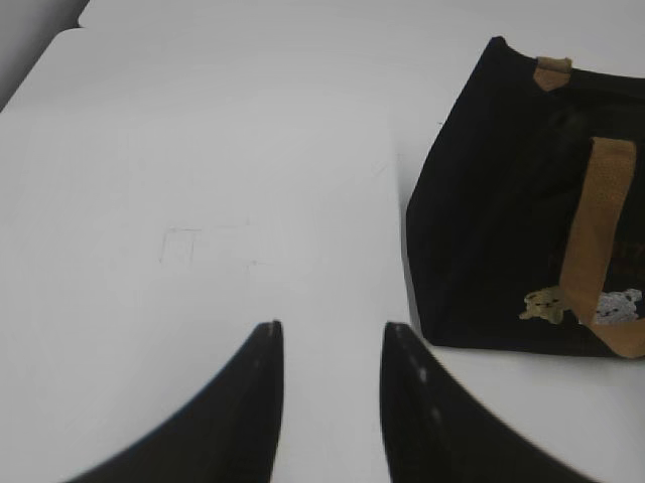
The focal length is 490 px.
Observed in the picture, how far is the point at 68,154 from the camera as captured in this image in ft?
1.274

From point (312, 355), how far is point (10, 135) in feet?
1.009

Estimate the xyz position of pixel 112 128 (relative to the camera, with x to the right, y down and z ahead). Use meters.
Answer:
(-0.176, -0.082, 0.411)

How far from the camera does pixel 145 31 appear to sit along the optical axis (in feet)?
1.708

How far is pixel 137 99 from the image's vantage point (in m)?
0.441

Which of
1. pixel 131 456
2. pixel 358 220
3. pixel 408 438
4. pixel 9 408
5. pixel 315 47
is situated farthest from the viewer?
pixel 315 47

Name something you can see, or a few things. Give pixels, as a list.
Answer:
- black bag (494,201)

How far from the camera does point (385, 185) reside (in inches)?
15.21

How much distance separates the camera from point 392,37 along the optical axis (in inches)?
21.37

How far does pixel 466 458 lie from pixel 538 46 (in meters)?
0.569

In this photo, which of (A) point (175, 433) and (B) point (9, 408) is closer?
(A) point (175, 433)

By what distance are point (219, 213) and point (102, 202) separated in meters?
0.084

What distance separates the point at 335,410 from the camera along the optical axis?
270 mm

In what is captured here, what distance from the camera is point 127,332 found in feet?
0.964

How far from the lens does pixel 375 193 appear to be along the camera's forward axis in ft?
1.245

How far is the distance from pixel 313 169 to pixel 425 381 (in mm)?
314

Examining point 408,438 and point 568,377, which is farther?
point 568,377

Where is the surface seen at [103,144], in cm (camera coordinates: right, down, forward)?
(-17.7, -6.6, 39.8)
